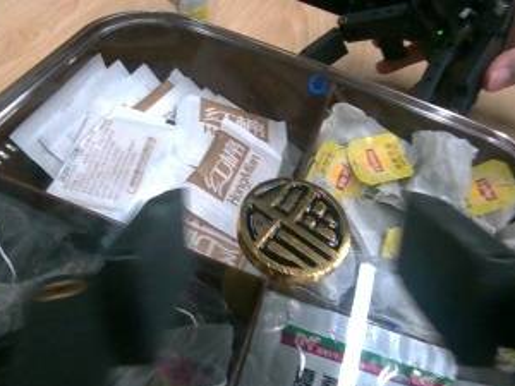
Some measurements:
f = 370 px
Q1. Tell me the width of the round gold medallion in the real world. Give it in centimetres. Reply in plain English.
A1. It's about 3.2 centimeters across.

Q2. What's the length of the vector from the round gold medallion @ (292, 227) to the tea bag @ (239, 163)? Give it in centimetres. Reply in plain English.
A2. Around 9.3 centimeters, point to point.

